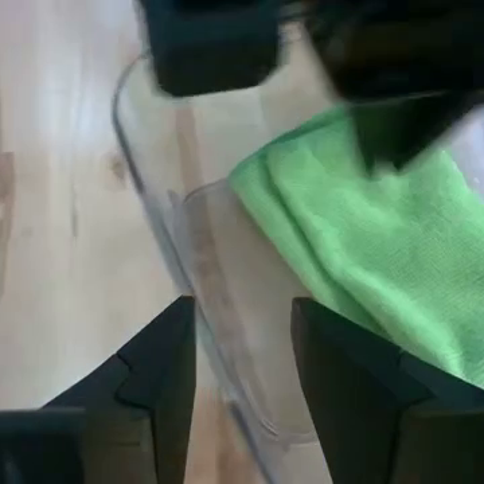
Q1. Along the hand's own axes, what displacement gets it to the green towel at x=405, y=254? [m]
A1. Right by 0.089 meters / down by 0.029 meters / forward by 0.112 meters

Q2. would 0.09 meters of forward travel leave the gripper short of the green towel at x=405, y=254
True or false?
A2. True

